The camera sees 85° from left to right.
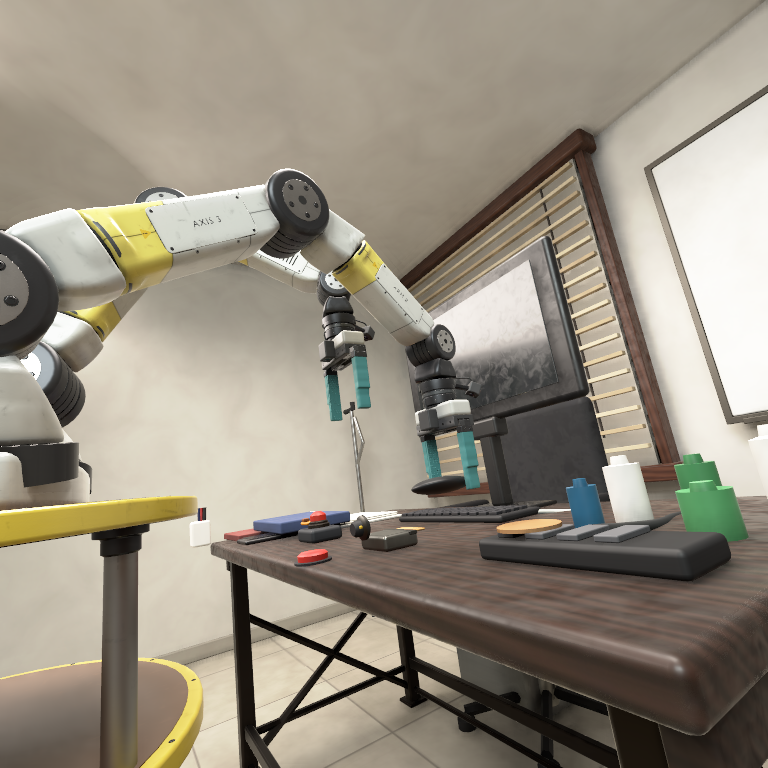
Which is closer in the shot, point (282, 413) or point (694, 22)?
point (694, 22)

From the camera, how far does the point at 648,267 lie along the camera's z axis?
88.52 inches

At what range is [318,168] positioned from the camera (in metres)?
2.447

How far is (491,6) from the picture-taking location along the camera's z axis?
67.55 inches

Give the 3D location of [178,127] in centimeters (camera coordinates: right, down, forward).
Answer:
(-101.1, -126.1, 206.0)

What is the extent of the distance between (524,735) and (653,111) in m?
2.921

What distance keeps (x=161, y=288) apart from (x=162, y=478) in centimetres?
132.5

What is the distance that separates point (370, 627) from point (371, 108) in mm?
2989

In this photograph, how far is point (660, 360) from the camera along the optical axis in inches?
86.44

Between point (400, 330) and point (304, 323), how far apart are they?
2.845 metres

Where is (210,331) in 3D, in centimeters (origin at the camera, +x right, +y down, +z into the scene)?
(-127.2, -38.5, 307.0)

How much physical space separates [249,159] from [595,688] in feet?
8.667

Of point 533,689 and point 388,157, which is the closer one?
point 533,689

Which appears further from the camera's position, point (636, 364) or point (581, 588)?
point (636, 364)

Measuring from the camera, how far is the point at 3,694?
0.566 metres

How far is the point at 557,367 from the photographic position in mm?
1107

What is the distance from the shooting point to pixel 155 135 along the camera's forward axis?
6.843 feet

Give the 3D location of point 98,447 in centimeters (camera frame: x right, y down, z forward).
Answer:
(-172.6, 38.4, 253.2)

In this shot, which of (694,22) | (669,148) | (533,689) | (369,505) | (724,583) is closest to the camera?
(724,583)

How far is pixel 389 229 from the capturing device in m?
3.135

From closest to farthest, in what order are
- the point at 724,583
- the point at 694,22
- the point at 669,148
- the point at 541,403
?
the point at 724,583, the point at 541,403, the point at 694,22, the point at 669,148

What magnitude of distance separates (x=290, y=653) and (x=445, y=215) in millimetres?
3027

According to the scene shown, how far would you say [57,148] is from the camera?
2.081 meters
